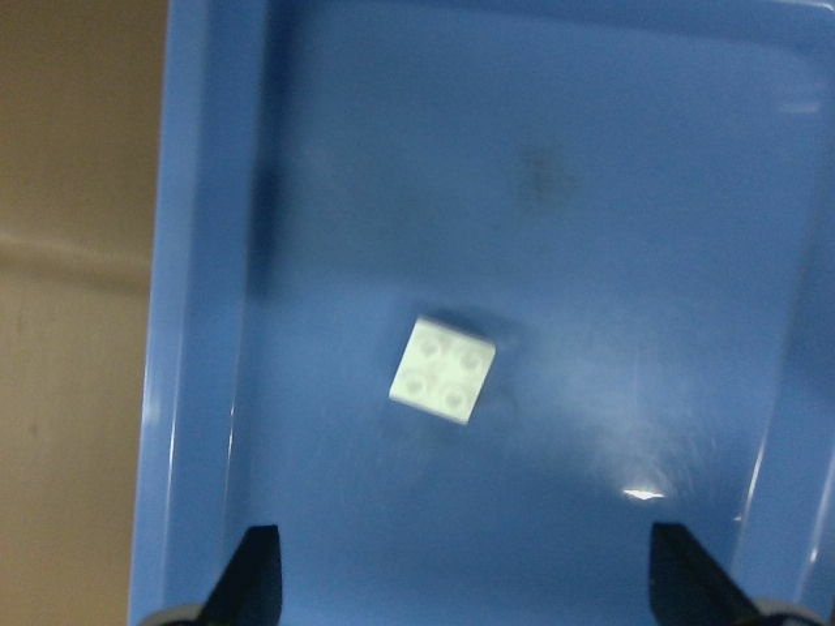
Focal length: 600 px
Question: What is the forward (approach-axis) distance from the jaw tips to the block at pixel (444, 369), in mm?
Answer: Measured along the approach axis, the fingertips are short of the block at pixel (444, 369) by 108 millimetres.

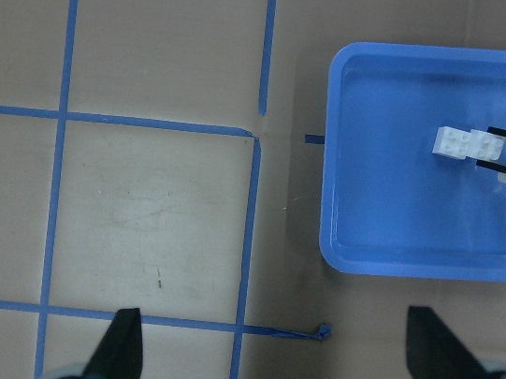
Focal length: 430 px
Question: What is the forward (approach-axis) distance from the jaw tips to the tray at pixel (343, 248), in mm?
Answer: Measured along the approach axis, the fingertips are short of the tray at pixel (343, 248) by 350 millimetres.

